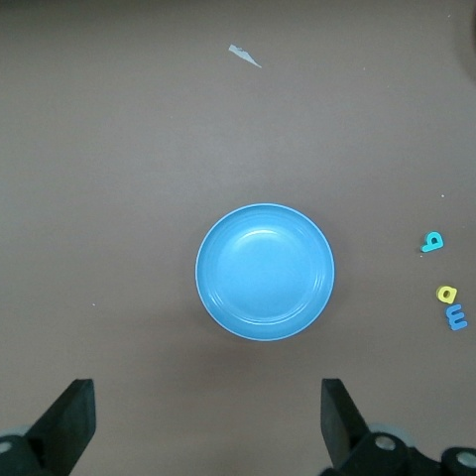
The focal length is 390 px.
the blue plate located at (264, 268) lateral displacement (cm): 5.5 right
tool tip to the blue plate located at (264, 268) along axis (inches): 15.8
